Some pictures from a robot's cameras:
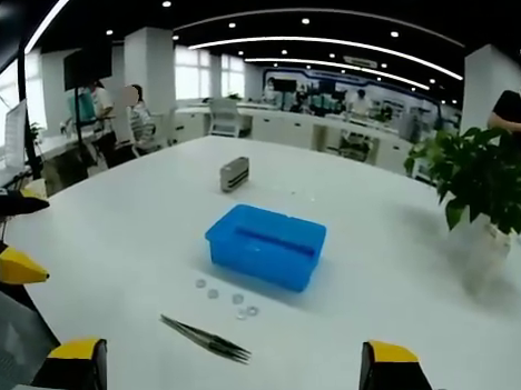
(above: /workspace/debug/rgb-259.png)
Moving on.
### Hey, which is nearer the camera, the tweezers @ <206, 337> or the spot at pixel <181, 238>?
tweezers @ <206, 337>

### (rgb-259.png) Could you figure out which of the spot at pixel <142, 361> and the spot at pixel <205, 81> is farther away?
spot at pixel <205, 81>

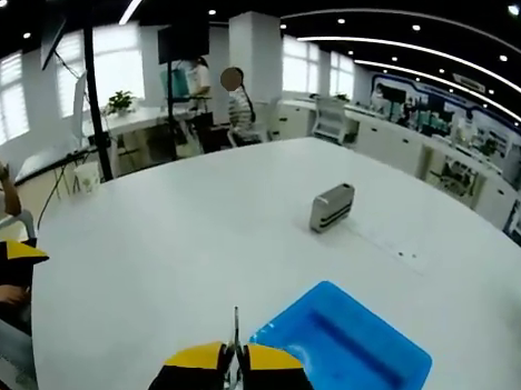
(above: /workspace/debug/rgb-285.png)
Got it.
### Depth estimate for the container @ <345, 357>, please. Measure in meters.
0.205

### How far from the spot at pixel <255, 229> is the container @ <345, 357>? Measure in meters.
0.267

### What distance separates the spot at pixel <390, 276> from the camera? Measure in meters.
0.328

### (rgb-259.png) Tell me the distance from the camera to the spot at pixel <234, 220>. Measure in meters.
0.416

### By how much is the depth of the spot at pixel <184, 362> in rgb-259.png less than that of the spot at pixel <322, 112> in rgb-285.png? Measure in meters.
2.643

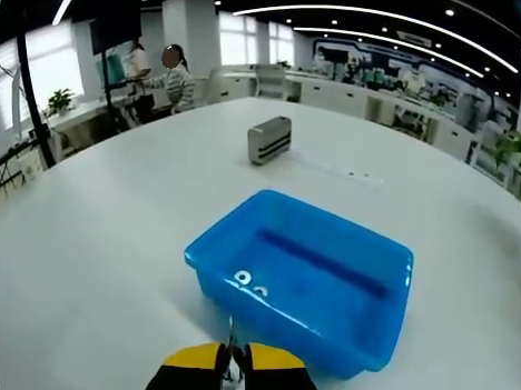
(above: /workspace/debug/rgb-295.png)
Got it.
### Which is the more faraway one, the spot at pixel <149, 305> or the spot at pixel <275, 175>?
spot at pixel <275, 175>

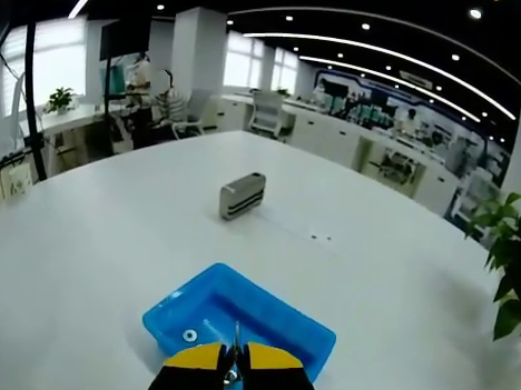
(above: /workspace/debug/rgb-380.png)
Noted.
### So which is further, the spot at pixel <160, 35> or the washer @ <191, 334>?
spot at pixel <160, 35>

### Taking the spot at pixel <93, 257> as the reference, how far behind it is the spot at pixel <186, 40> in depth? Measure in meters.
3.030

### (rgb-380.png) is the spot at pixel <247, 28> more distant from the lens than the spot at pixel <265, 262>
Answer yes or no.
yes

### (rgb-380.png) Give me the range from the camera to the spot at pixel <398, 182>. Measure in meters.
3.812

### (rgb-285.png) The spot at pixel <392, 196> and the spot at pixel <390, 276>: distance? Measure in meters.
0.350

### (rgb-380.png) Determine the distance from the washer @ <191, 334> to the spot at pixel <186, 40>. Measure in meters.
4.391

